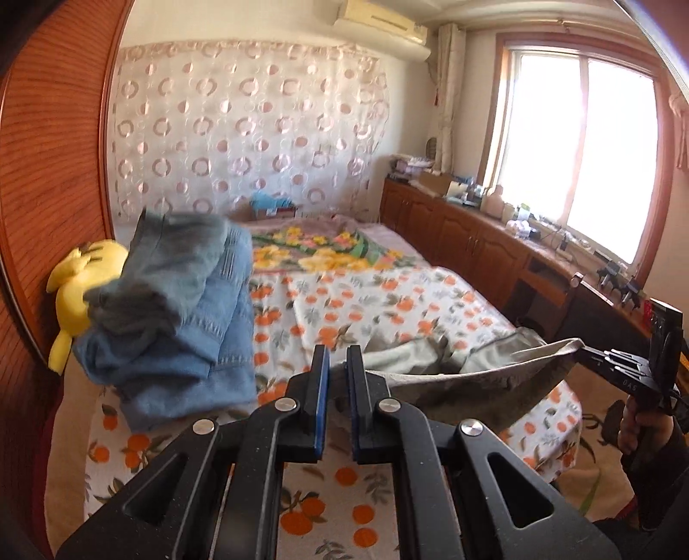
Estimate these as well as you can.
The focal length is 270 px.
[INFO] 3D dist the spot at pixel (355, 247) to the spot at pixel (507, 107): 1.77 m.
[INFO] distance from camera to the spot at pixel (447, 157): 1.95 m.
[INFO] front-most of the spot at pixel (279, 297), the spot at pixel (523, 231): The spot at pixel (279, 297).
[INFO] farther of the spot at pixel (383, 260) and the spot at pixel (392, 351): The spot at pixel (383, 260).
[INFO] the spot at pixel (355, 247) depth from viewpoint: 1.31 m.
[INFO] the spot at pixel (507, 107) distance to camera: 1.41 m.
